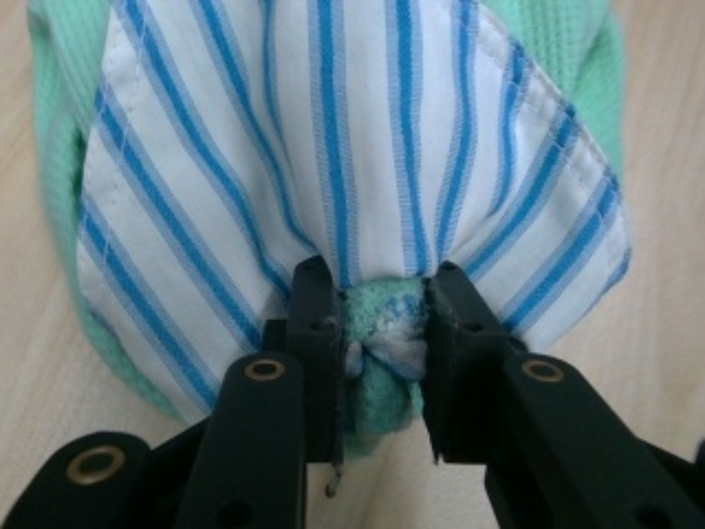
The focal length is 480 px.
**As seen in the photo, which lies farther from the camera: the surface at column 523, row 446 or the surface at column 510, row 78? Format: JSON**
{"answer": "surface at column 510, row 78"}

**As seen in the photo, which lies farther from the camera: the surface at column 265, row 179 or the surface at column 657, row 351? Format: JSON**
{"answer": "surface at column 657, row 351"}

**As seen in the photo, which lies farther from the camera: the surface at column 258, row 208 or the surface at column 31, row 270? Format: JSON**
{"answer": "surface at column 31, row 270"}

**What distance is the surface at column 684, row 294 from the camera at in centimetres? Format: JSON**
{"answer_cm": 13.6}

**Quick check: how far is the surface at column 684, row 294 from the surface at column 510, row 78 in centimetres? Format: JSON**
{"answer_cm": 8.8}

